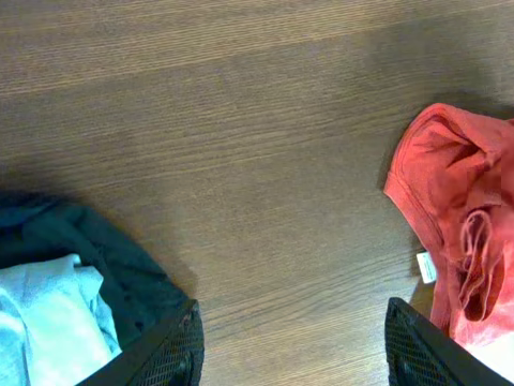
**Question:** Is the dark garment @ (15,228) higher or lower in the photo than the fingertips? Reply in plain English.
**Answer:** The dark garment @ (15,228) is higher in the photo.

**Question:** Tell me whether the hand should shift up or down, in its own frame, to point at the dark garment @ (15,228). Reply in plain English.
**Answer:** Move down.

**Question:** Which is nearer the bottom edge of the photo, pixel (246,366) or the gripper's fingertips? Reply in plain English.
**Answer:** Pixel (246,366) is closer to the bottom edge than the gripper's fingertips.

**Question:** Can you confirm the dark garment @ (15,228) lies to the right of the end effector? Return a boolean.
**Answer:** false

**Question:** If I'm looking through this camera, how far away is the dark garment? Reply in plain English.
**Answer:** I'd estimate 0.272 m.

